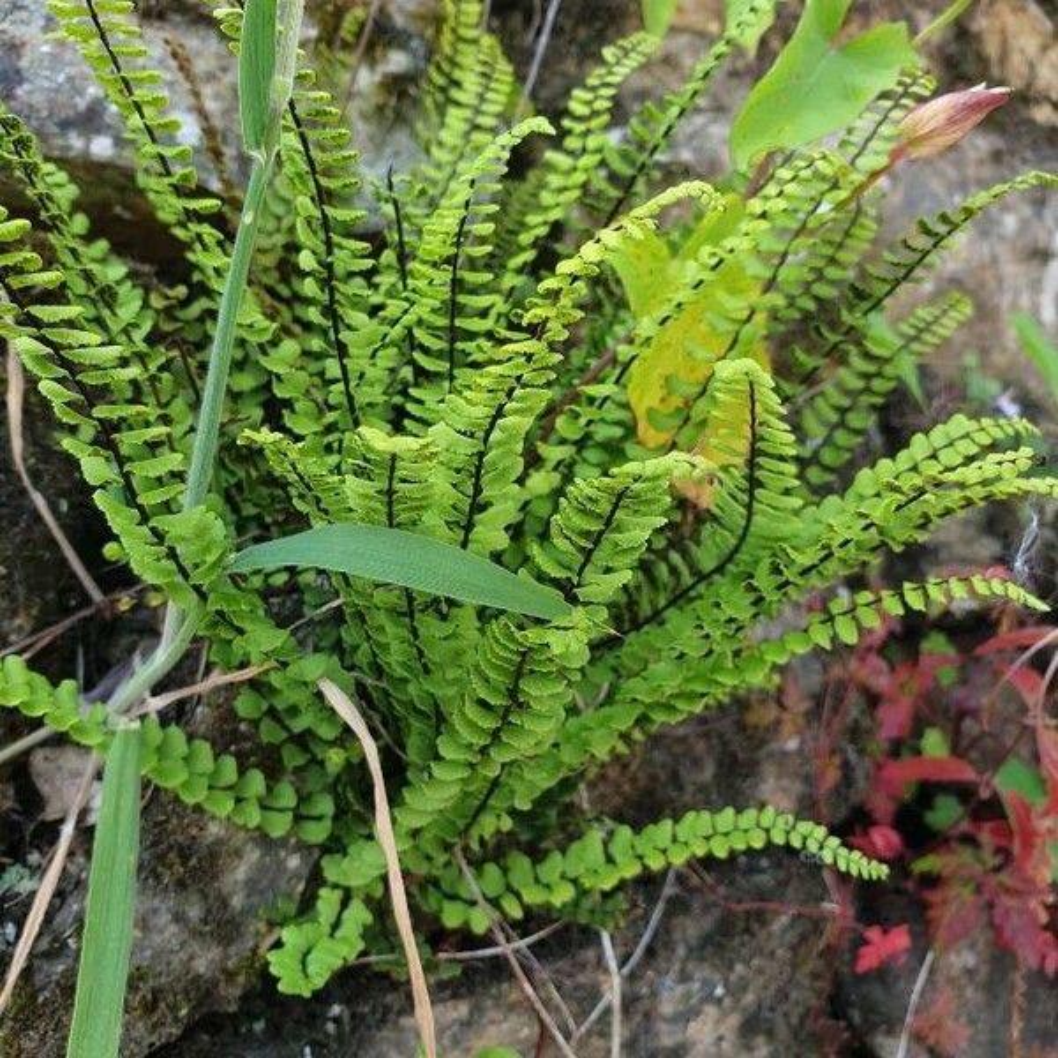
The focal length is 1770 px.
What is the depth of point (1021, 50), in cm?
68.8
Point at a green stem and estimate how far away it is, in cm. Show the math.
Location: (223, 364)
Edges: (166, 670), (265, 156)
Size in pixels = sqrt((265 - 166)^2 + (670 - 156)^2) = 523 px
Actual size: about 11.6 cm
Distance from the camera = focal length * actual size / size in pixels = 1770 * 11.6 / 523 = 39.3 cm
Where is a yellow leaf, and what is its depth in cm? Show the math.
Location: (690, 325)
Edges: (655, 445), (729, 194)
Size in pixels = sqrt((729 - 655)^2 + (445 - 194)^2) = 262 px
Actual size: about 6.9 cm
Distance from the camera = focal length * actual size / size in pixels = 1770 * 6.9 / 262 = 46.6 cm
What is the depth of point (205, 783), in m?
0.447
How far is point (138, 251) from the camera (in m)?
0.541
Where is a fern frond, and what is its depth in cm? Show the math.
Location: (632, 859)
Edges: (424, 894), (879, 863)
Size in pixels = sqrt((879 - 424)^2 + (894 - 863)^2) = 456 px
Actual size: about 12.6 cm
Distance from the camera = focal length * actual size / size in pixels = 1770 * 12.6 / 456 = 48.9 cm
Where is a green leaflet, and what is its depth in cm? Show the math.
Location: (408, 566)
Edges: (235, 556), (570, 609)
Size in pixels = sqrt((570 - 235)^2 + (609 - 556)^2) = 339 px
Actual size: about 7.5 cm
Distance from the camera = focal length * actual size / size in pixels = 1770 * 7.5 / 339 = 39.2 cm
